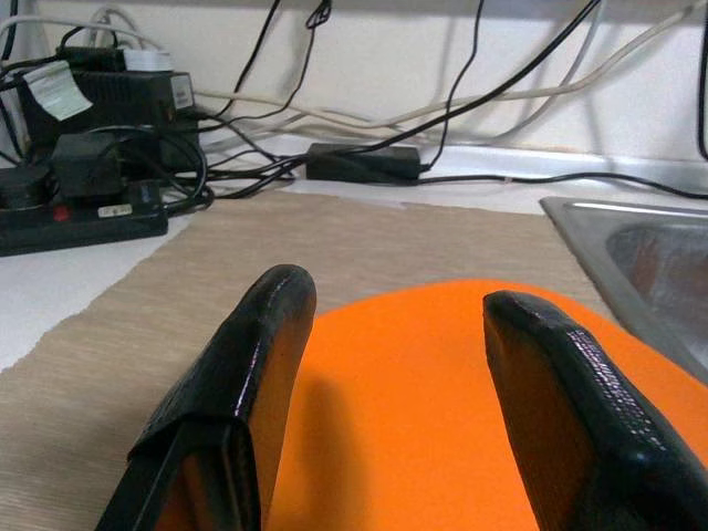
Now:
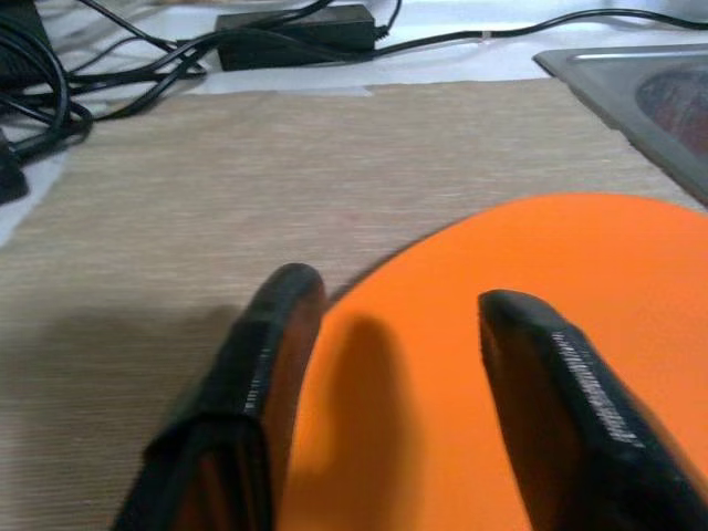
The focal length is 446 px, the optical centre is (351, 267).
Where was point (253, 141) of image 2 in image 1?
[312, 224]
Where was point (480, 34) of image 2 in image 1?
[503, 179]
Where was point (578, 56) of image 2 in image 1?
[574, 204]
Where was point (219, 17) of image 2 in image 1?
[312, 144]
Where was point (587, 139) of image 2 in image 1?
[549, 258]
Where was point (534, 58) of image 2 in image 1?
[540, 200]
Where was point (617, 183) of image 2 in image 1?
[555, 287]
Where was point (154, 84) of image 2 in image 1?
[258, 181]
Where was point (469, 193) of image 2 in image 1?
[444, 276]
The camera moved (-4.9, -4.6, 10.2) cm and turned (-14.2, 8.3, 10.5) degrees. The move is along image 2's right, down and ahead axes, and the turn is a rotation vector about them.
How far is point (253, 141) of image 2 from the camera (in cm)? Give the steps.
In image 1: (312, 224)
Lens distortion: small
Corrected for the turn = (312, 224) rotated by (14.2, -8.3, -10.5) degrees = (223, 120)
Parallax in x = 223 - 253 = -30 px
Pixels from centre = 223 - 351 = -128 px
Depth = (focal length · move right - pixels from centre · move ahead) / parallax = (446 · (-4.9) - (-128) · 10.2) / (-30) = (-2185.4 - (-1305.6)) / (-30) = -879.8 / (-30) = 29.3 cm
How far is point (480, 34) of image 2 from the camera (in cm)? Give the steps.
In image 1: (503, 179)
Lens distortion: small
Corrected for the turn = (503, 179) rotated by (14.2, -8.3, -10.5) degrees = (414, 39)
Parallax in x = 414 - 480 = -66 px
Pixels from centre = 414 - 351 = 63 px
Depth = (focal length · move right - pixels from centre · move ahead) / parallax = (446 · (-4.9) - 63 · 10.2) / (-66) = (-2185.4 - 642.6) / (-66) = -2828 / (-66) = 42.8 cm
